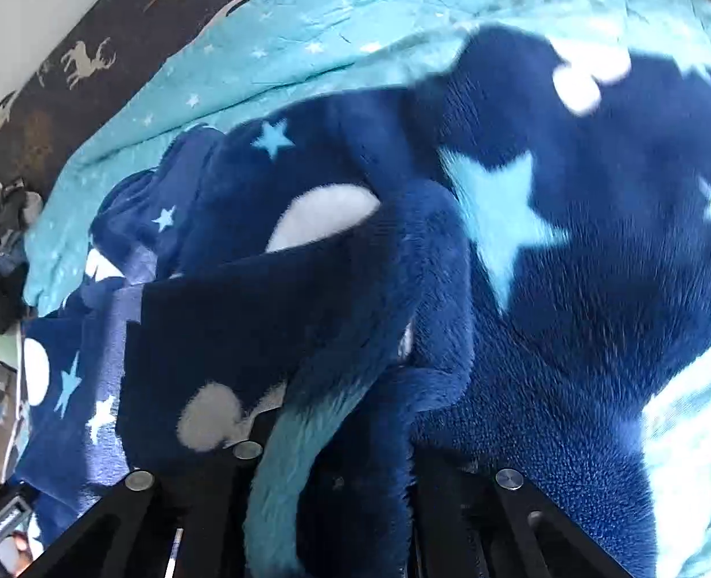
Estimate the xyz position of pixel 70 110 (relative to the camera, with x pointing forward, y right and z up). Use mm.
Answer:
(649, -771, 500)

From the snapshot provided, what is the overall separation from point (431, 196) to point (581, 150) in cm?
7.0

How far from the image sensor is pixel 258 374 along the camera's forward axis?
13.5cm

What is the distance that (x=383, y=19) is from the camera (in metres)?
0.37

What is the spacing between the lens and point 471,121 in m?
0.12

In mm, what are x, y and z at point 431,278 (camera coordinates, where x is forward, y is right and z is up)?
(100, 22, 3)

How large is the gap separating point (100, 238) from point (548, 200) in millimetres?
277

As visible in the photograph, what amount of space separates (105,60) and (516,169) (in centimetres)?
98.4

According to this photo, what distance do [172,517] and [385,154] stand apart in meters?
0.14

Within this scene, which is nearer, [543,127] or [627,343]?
[627,343]

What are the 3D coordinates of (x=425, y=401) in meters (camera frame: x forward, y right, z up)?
(0.097, 0.020, -0.032)

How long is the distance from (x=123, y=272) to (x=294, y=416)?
18.9 cm

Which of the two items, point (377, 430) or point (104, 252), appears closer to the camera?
point (377, 430)

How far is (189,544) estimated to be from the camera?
0.160 feet

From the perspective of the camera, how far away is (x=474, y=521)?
0.222ft

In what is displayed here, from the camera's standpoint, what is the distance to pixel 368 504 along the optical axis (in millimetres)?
76

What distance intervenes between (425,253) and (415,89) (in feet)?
0.31

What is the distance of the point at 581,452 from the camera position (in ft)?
0.29

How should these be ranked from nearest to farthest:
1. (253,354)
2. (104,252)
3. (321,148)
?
(253,354)
(321,148)
(104,252)

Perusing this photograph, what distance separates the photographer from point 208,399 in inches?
5.41

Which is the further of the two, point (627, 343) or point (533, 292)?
point (533, 292)

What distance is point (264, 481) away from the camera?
7.4cm

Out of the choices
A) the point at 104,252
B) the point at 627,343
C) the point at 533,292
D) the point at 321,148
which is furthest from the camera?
the point at 104,252
